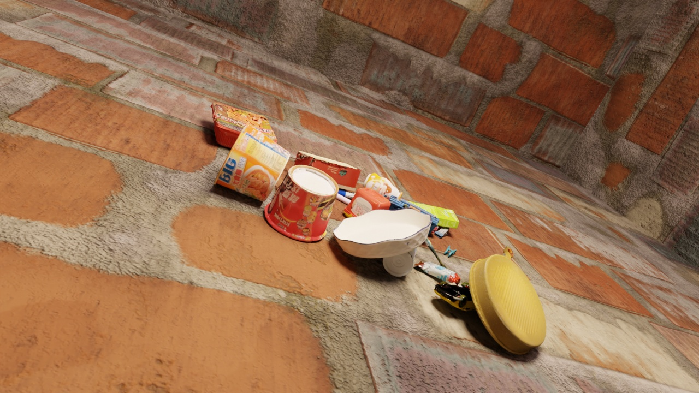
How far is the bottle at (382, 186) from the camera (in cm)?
139.7
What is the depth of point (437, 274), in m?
1.083
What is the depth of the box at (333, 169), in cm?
130.2
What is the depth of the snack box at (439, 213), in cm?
138.6
